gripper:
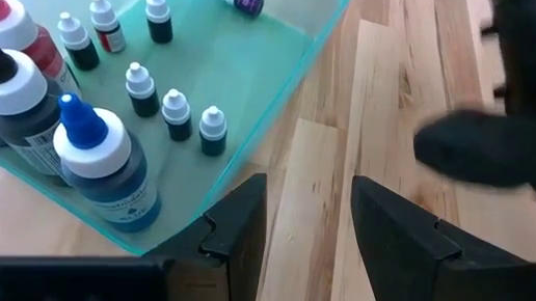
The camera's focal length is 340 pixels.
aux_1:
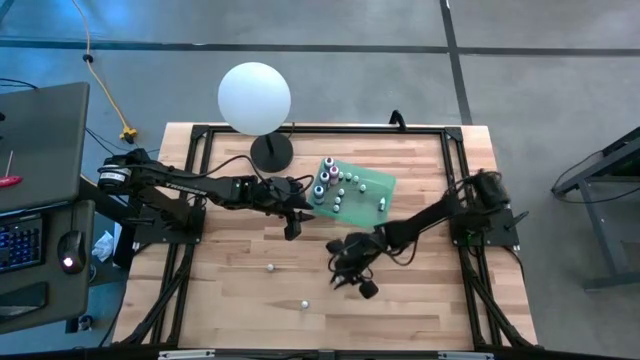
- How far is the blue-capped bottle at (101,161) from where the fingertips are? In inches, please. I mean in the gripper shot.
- 3.6 inches
